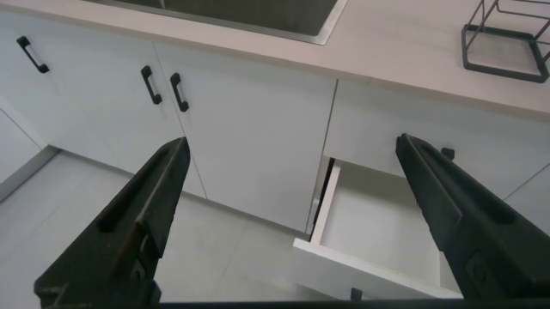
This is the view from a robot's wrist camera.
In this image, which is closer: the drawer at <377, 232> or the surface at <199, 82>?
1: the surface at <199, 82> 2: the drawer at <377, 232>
1: the surface at <199, 82>
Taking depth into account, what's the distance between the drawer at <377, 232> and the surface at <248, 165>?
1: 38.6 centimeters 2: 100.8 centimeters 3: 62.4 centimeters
1: 38.6 centimeters
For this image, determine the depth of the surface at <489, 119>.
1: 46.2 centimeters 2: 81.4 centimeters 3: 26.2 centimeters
1: 46.2 centimeters
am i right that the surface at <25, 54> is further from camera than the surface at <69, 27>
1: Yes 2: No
1: Yes
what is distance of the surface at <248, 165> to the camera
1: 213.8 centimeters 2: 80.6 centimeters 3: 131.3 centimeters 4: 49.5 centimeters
2: 80.6 centimeters
